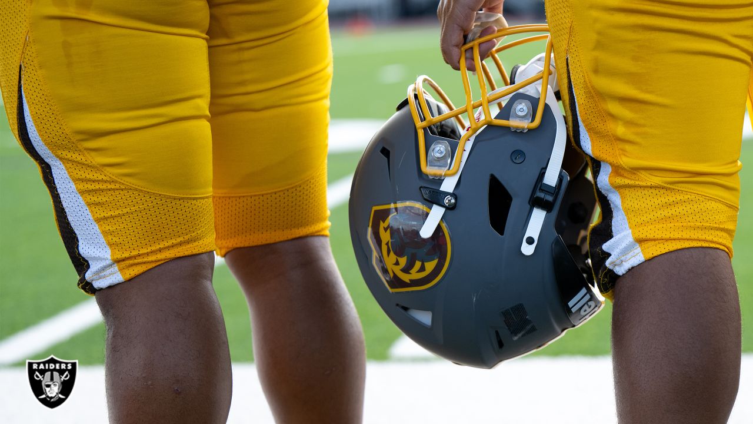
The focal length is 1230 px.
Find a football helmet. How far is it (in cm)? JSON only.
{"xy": [479, 212], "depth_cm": 118.9}
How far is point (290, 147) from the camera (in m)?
1.287
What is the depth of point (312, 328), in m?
1.309
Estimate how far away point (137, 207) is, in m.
1.115
